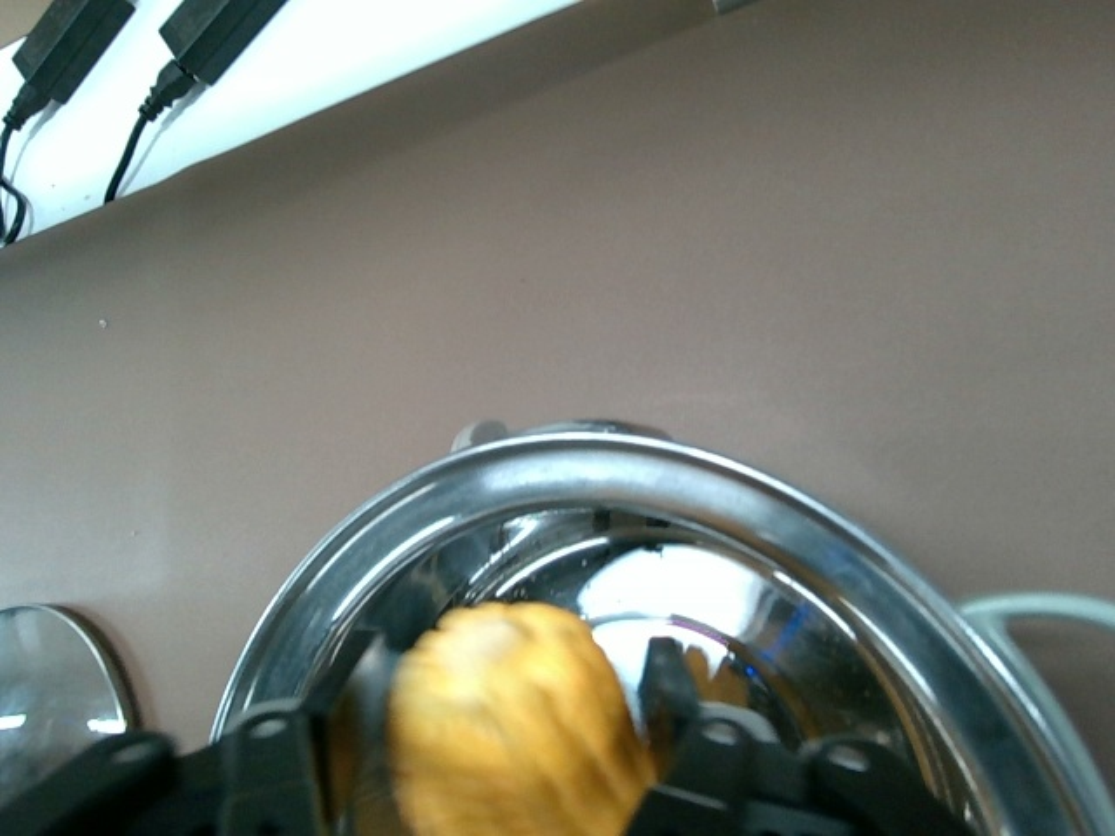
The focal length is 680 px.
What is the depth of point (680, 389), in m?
0.32
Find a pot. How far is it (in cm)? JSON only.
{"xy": [845, 613], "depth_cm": 16.1}
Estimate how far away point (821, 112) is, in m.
0.32
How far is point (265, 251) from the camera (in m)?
0.44
